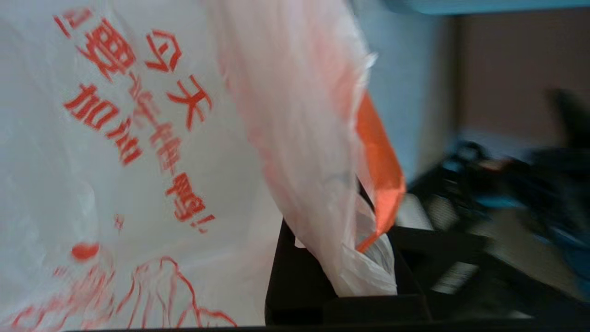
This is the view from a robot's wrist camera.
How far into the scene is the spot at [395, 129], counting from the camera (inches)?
39.3
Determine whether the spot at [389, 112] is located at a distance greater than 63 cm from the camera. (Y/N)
Y.
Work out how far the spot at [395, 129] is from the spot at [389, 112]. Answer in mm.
62
